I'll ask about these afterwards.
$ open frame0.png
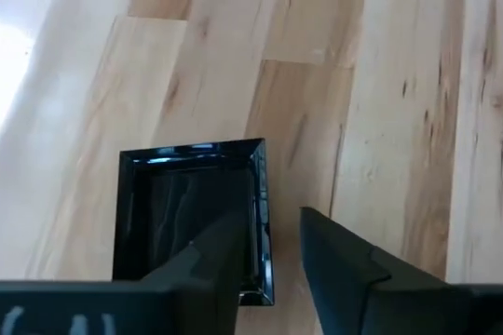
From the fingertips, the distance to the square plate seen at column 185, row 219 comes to 37 mm.
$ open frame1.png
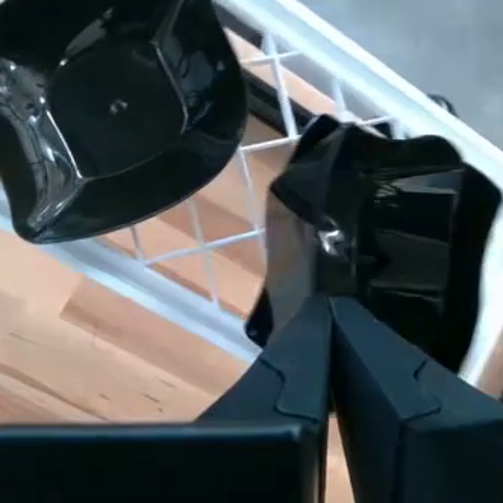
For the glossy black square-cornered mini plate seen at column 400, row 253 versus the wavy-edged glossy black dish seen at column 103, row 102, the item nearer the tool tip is the glossy black square-cornered mini plate.
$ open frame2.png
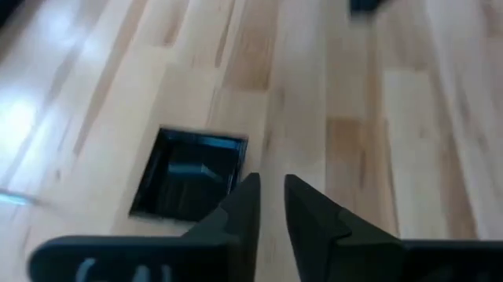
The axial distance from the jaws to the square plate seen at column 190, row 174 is 62 mm.
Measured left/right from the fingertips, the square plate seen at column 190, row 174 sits 53 mm to the left.
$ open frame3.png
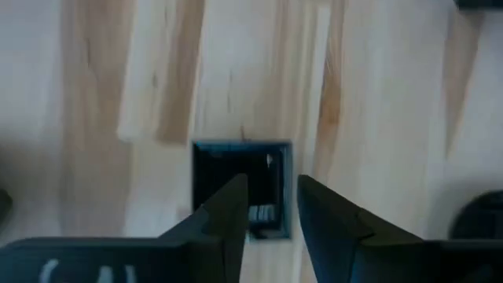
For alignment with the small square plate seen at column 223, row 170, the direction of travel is left.
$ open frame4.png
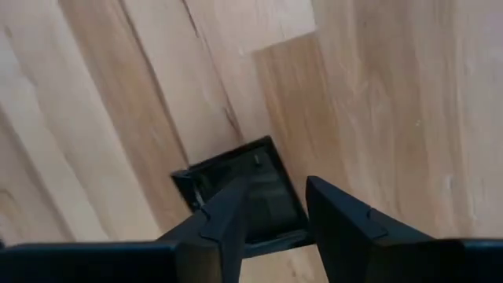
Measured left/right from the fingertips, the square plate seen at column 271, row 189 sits 2 mm to the left.
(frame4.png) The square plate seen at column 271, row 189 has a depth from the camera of 137 mm.
